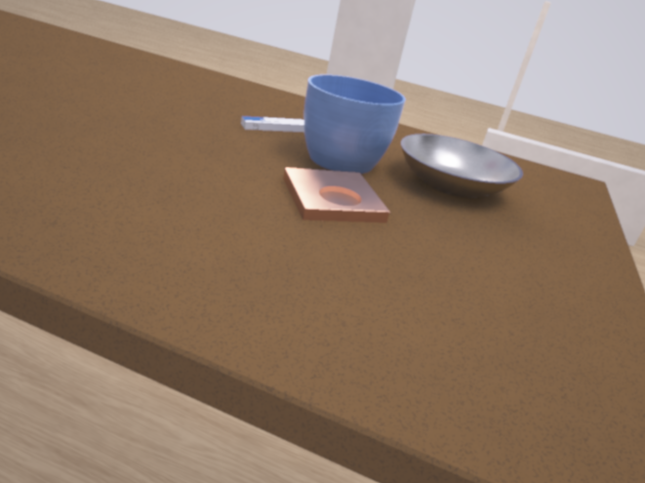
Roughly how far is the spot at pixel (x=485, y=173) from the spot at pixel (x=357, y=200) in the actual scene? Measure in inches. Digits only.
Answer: 7.0
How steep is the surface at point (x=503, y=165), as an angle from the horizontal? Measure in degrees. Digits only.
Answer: 60
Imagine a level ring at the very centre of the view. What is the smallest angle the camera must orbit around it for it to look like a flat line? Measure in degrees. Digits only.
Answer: 29
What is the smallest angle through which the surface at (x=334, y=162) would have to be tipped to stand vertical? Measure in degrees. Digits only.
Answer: 24
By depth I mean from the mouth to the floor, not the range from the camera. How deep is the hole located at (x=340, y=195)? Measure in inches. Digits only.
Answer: 0.2
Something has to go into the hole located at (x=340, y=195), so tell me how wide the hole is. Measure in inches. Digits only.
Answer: 1.4
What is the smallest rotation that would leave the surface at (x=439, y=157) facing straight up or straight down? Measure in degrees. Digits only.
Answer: 42
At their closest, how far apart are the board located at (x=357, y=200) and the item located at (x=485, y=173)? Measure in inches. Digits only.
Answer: 2.0
